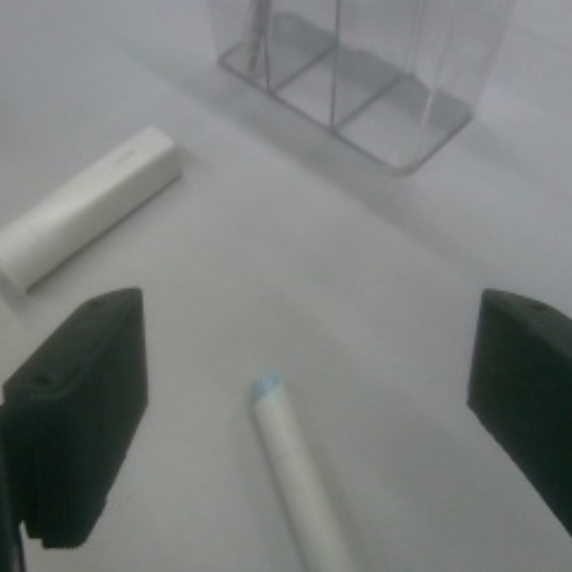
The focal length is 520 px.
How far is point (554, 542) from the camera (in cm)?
15.6
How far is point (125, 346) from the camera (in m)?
0.085
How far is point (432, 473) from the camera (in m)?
0.169
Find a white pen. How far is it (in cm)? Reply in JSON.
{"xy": [299, 475], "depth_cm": 16.6}
